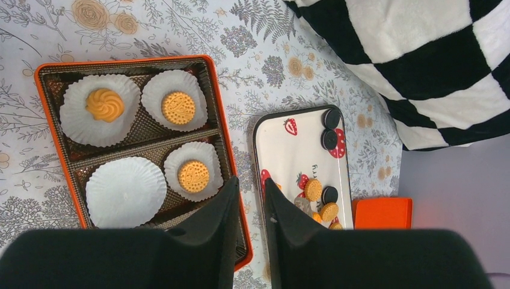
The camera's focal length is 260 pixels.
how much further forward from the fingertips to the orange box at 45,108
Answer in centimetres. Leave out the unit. 11.1
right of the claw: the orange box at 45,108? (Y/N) N
